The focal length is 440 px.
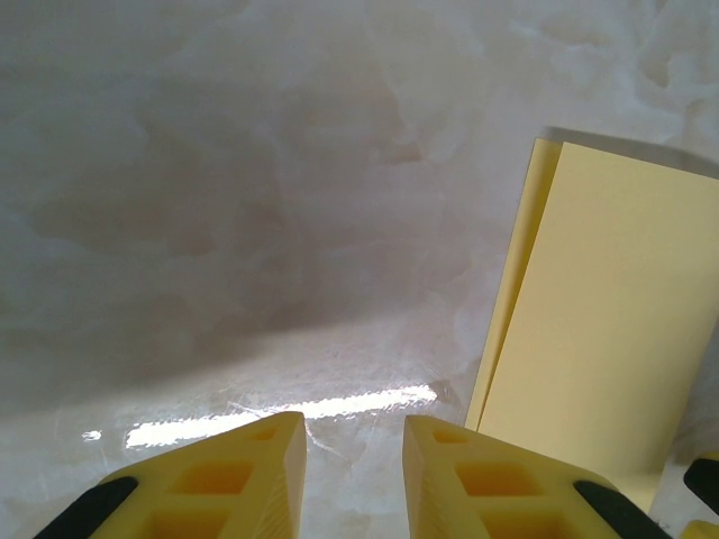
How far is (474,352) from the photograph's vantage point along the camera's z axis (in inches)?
5.27

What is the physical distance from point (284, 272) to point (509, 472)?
65mm

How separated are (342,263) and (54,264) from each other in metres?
0.063

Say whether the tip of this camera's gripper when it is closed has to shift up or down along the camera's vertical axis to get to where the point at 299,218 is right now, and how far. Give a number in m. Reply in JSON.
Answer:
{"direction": "up", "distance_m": 0.047}

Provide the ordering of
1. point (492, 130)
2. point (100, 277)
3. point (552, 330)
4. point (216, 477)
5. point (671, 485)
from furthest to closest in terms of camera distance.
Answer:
point (671, 485), point (552, 330), point (492, 130), point (100, 277), point (216, 477)

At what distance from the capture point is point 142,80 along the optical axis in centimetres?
8.9

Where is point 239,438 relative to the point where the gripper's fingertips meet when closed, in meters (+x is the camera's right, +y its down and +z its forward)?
(-0.020, -0.005, -0.017)

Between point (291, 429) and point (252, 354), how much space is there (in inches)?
1.35

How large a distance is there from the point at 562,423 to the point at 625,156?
9.2cm

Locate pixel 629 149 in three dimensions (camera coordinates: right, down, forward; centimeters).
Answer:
(8.6, -3.8, 13.5)

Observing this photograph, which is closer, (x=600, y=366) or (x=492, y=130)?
(x=492, y=130)

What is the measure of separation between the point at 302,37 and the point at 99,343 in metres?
0.082

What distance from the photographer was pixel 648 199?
0.470 feet

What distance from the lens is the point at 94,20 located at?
84 millimetres

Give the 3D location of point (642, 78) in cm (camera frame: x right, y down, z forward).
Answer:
(8.7, -5.8, 13.1)

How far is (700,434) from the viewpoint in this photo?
18.5 centimetres

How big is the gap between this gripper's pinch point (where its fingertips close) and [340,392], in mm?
28

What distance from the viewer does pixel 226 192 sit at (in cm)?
10.0

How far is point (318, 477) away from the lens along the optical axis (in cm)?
12.6

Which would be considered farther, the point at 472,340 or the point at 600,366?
the point at 600,366

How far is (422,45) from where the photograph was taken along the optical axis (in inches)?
4.19

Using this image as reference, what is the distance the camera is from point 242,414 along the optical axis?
11.4cm

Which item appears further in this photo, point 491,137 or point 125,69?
point 491,137

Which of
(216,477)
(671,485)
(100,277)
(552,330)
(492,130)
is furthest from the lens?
(671,485)

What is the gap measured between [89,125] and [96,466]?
0.256 feet

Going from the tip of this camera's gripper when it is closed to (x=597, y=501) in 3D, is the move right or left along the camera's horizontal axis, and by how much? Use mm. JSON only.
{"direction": "right", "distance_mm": 32}

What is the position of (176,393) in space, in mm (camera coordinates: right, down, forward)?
(-42, 29, 107)
